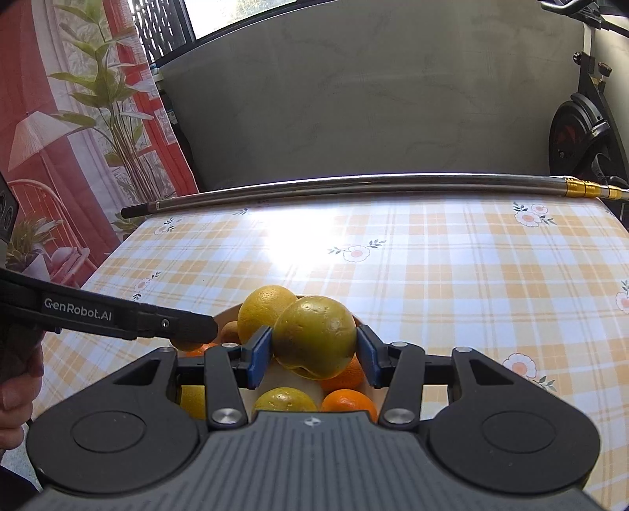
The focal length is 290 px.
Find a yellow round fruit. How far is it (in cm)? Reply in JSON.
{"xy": [315, 330], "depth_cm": 11.8}
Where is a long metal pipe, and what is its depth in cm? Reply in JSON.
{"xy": [370, 183], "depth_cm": 43.5}
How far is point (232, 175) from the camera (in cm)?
169.0
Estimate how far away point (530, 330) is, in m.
0.198
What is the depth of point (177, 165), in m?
0.985
